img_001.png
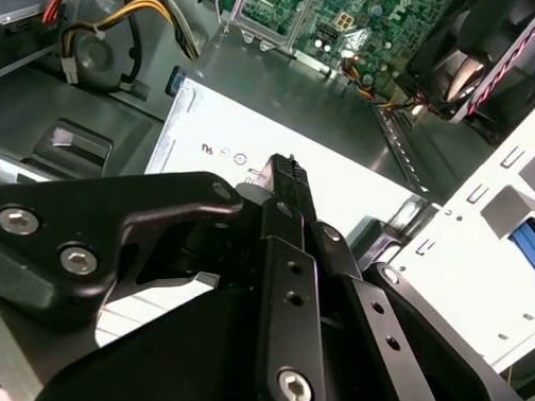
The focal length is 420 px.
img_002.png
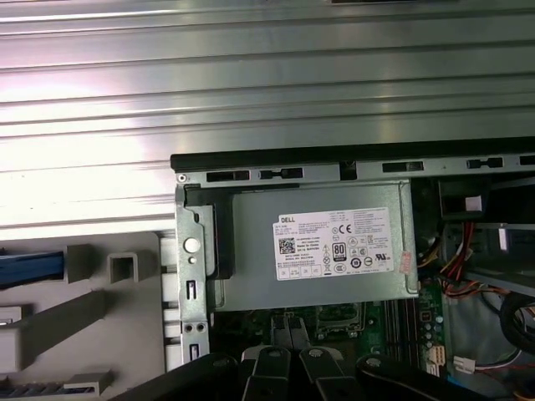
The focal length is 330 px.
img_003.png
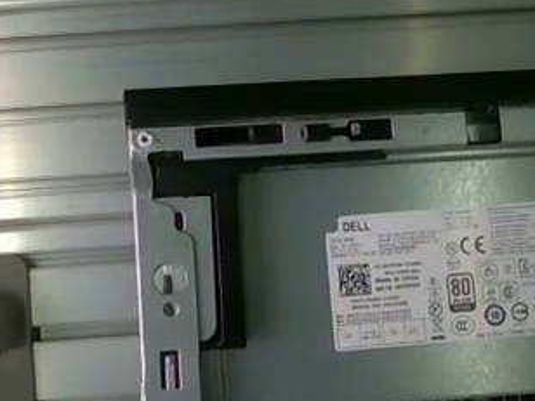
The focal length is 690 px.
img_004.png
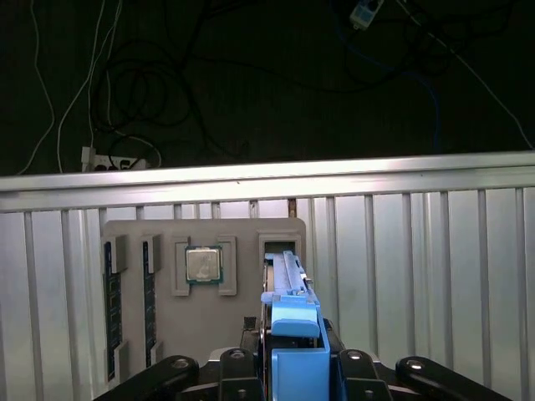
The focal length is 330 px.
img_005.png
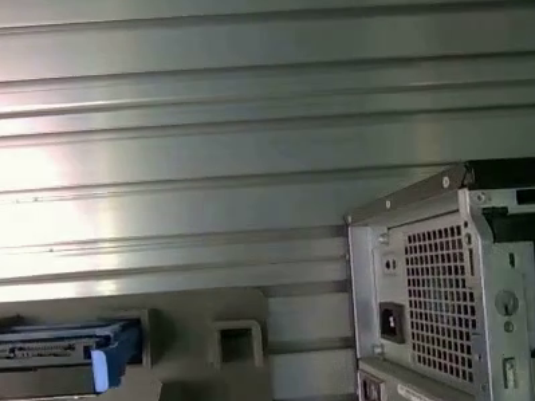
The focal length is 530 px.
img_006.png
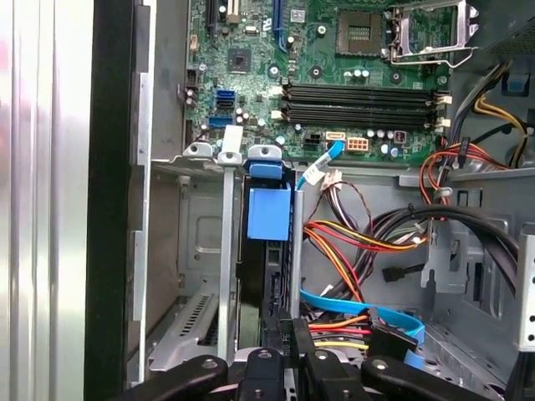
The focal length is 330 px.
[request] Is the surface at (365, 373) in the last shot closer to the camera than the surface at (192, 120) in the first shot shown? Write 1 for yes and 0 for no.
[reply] 1
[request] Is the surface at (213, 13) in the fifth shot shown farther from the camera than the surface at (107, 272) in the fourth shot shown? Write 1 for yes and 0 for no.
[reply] 1
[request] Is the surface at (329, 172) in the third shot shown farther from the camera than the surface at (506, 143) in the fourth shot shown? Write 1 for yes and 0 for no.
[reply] 0
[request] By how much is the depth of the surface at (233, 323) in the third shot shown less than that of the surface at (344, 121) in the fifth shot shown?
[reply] 7.7 inches
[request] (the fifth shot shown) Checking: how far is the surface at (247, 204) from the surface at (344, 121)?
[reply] 3.7 inches
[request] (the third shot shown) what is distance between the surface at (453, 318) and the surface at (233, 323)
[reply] 2.9 inches
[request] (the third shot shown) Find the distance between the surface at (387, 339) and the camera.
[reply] 8.9 inches
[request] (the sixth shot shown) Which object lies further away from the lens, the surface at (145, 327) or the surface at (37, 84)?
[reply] the surface at (37, 84)
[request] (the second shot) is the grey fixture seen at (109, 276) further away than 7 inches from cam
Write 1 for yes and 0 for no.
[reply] 1
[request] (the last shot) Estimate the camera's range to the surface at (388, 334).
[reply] 5.1 inches
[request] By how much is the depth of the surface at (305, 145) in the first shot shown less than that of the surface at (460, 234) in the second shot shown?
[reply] 5.1 inches
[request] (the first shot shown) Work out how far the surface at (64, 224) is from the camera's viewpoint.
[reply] 3.0 inches
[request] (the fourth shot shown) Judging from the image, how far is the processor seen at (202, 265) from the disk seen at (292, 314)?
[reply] 8.2 inches
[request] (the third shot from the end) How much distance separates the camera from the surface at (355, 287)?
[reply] 13.7 inches
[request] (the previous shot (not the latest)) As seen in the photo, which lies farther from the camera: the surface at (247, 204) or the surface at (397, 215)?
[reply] the surface at (247, 204)
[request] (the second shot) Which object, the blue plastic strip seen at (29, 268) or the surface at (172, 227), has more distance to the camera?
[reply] the surface at (172, 227)
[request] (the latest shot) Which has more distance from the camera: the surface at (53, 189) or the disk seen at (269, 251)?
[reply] the surface at (53, 189)
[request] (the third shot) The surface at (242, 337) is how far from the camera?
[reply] 8.2 inches
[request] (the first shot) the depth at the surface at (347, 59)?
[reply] 12.6 inches
